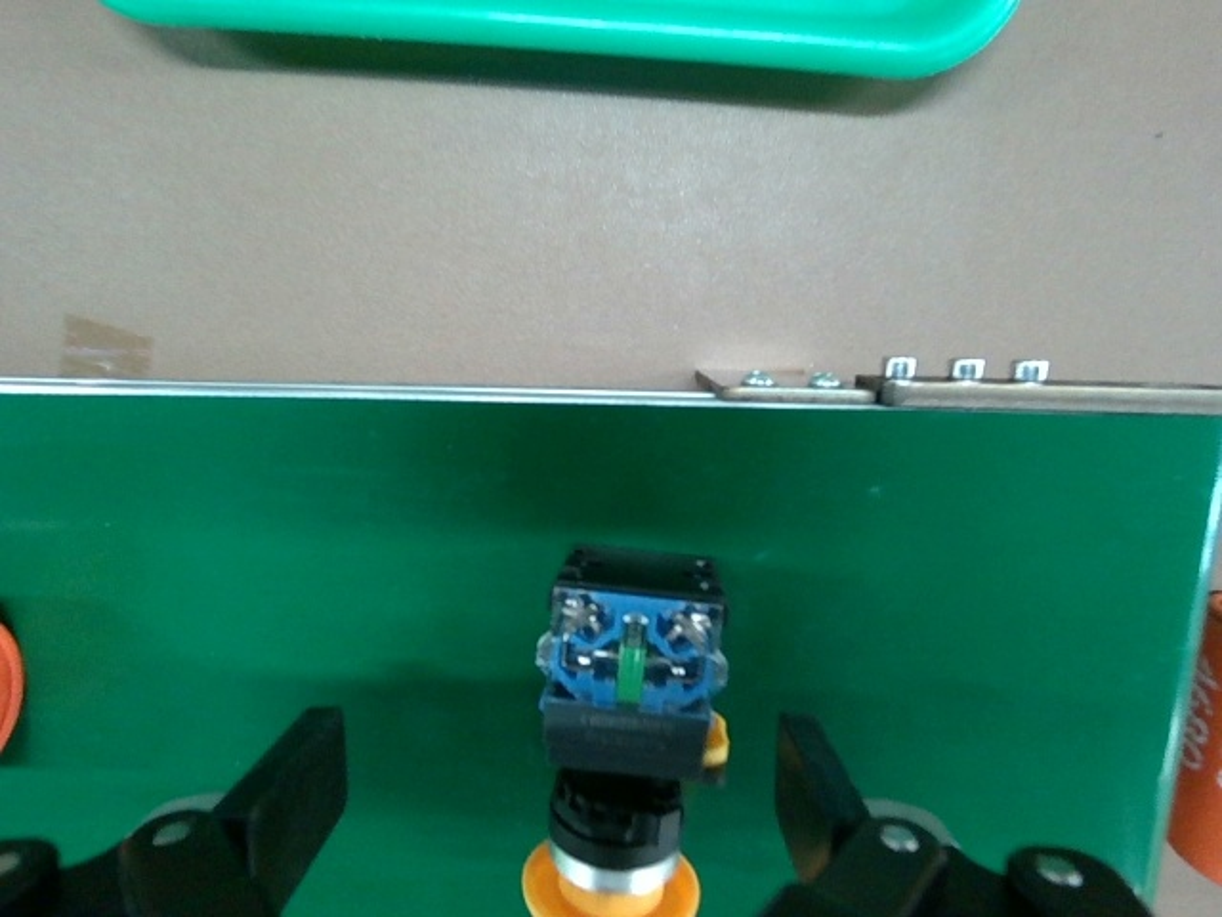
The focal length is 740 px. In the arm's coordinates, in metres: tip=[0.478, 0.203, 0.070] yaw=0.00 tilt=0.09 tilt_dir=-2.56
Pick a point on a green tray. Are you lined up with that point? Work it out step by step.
Green tray: at (837, 37)
Going straight down, the gripper lands at: (567, 730)
Error right in the image ≈ 0.065 m
Error up in the image ≈ 0.160 m
Image right, in the arm's axes = (cos(yaw), sin(yaw)) = (cos(0.00), sin(0.00)) = (1.000, 0.000)
Image up, in the arm's axes = (-sin(yaw), cos(yaw)) = (0.000, 1.000)
Move = error right × image right + error up × image up = 0.065 × (1.000, 0.000) + 0.160 × (0.000, 1.000) = (0.065, 0.160) m
New position = tip + move = (0.478, 0.203) + (0.065, 0.160) = (0.543, 0.363) m
Length of the move = √(0.065² + 0.160²) = 0.173 m
Lined up (within 0.02 m)? 0.173 ≥ 0.02, so no
